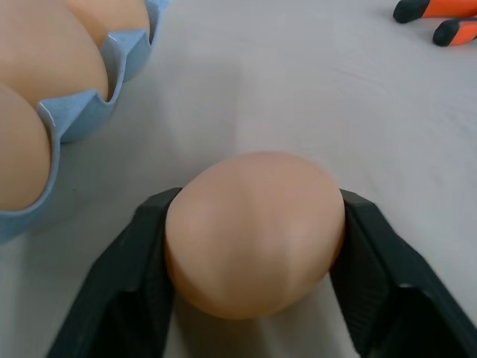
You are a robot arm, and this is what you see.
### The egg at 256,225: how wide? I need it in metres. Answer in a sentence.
The span of the egg at 256,225 from edge to edge is 0.043 m.

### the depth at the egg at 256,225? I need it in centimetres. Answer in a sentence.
The distance between the lens and the egg at 256,225 is 6.5 cm.

